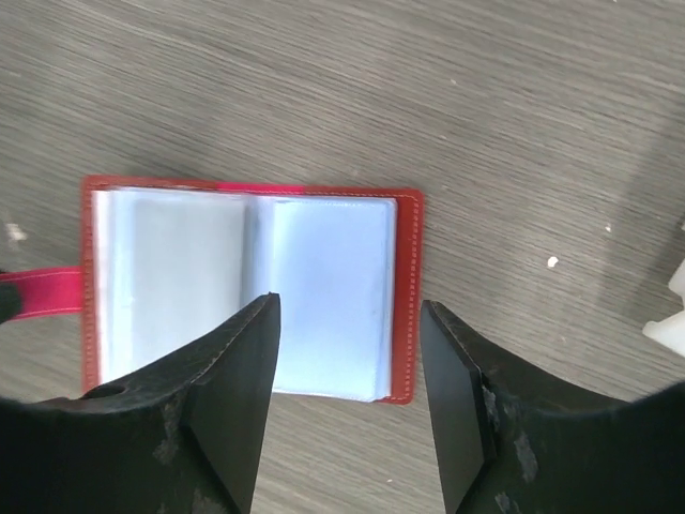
<question>Estimate how far from the lens the spot at pixel (661, 156) is.
(a) 74.2 centimetres
(b) 39.0 centimetres
(c) 141.1 centimetres
(d) 20.5 centimetres</question>
<answer>(d)</answer>
<question>Estimate how far from the lens the spot at pixel (572, 159) is.
(a) 21.1 centimetres
(b) 44.0 centimetres</question>
<answer>(a)</answer>
<question>Estimate how far from the lens the spot at pixel (490, 231) is.
(a) 31.2 centimetres
(b) 21.8 centimetres</question>
<answer>(b)</answer>
<question>Estimate how far from the lens the spot at pixel (31, 252) is.
(a) 25.1 centimetres
(b) 45.1 centimetres</question>
<answer>(a)</answer>
<question>Estimate how far from the lens the spot at pixel (105, 330) is.
(a) 3.8 centimetres
(b) 12.0 centimetres
(c) 21.3 centimetres
(d) 6.7 centimetres</question>
<answer>(c)</answer>
